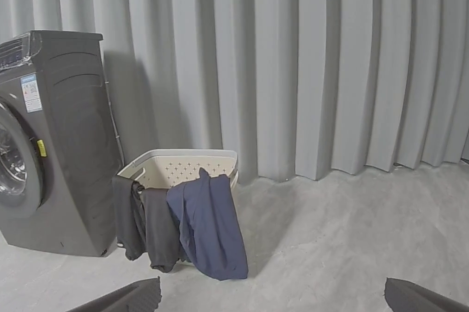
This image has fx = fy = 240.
- Would the dark grey garment @ <125, 191> be cut away before the middle if you cropped the photo bit by bit from its left side?
= yes
- Using clock directions with 12 straight ahead, is the dark grey garment @ <125, 191> nearer 9 o'clock or 3 o'clock for someone behind the camera facing the same way?
= 9 o'clock
